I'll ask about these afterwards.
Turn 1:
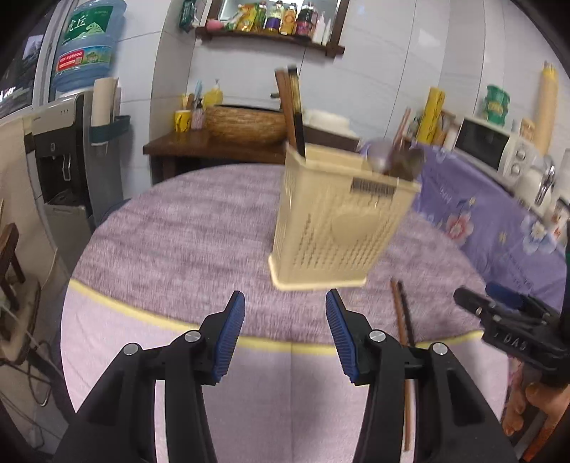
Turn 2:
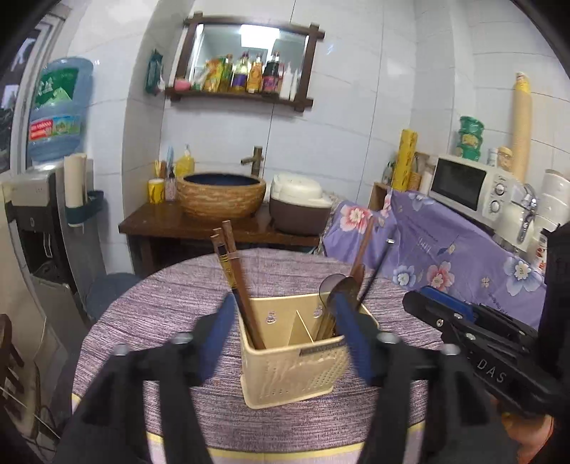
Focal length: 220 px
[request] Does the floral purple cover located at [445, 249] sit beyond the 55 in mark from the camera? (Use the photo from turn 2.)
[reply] Nope.
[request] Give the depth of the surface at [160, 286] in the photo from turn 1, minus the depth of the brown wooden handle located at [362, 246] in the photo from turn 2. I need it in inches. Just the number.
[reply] -1.7
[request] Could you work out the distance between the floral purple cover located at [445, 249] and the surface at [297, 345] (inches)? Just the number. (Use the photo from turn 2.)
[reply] 32.7
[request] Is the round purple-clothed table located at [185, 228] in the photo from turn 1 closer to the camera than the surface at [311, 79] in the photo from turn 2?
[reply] Yep.
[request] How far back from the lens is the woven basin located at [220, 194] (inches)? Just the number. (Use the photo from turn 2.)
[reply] 28.6
